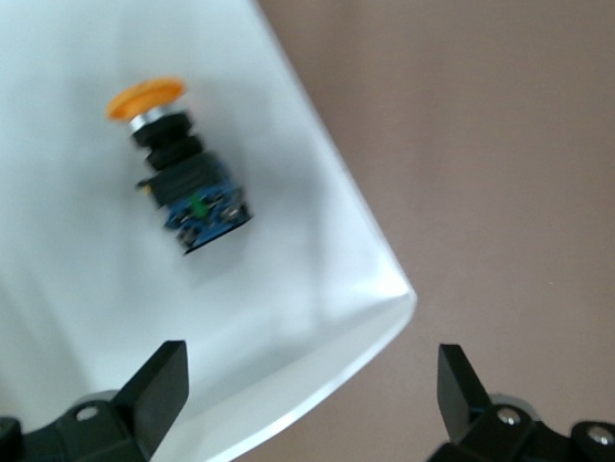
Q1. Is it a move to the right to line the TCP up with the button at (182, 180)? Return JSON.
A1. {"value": false}

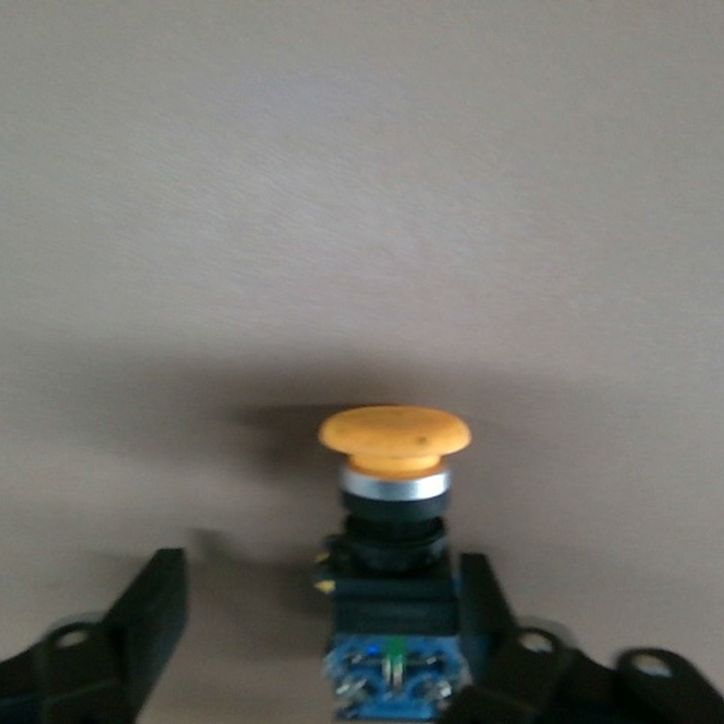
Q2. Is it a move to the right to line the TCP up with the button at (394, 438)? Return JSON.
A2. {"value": true}

